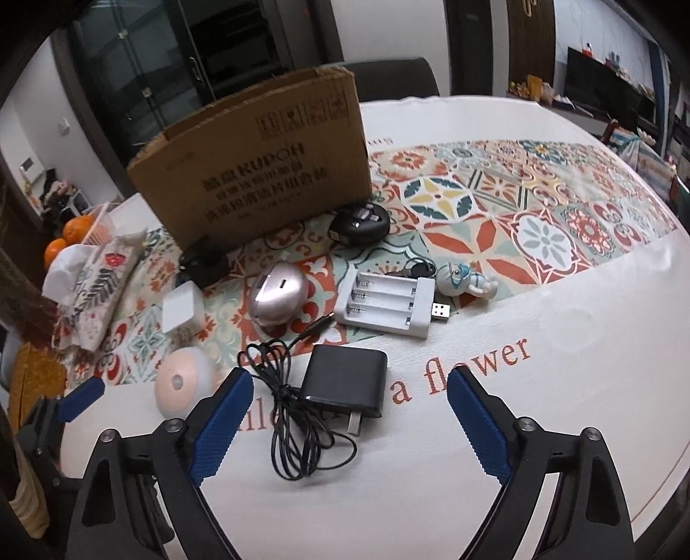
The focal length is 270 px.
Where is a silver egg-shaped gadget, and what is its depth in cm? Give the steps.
Pixel: (278, 300)
Edges: (252, 319), (305, 274)
Apparent size = sqrt((305 - 252)**2 + (319 - 274)**2) = 70 px
True size ~ 5.6 cm
Depth = focal length * true size / apparent size = 270 * 5.6 / 70 = 21.6 cm
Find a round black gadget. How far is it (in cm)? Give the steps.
Pixel: (360, 224)
Edges: (328, 231), (390, 219)
Apparent size = sqrt((390 - 328)**2 + (231 - 219)**2) = 63 px
True size ~ 5.9 cm
Depth = focal length * true size / apparent size = 270 * 5.9 / 63 = 25.3 cm
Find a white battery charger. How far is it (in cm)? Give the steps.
Pixel: (386, 304)
Edges: (338, 293), (449, 312)
Apparent size = sqrt((449 - 338)**2 + (312 - 293)**2) = 113 px
True size ~ 8.7 cm
Depth = focal length * true size / apparent size = 270 * 8.7 / 113 = 20.8 cm
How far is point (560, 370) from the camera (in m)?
0.152
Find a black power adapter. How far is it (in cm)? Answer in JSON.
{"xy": [345, 384], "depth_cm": 15.4}
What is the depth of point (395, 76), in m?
0.579
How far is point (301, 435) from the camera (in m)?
0.165
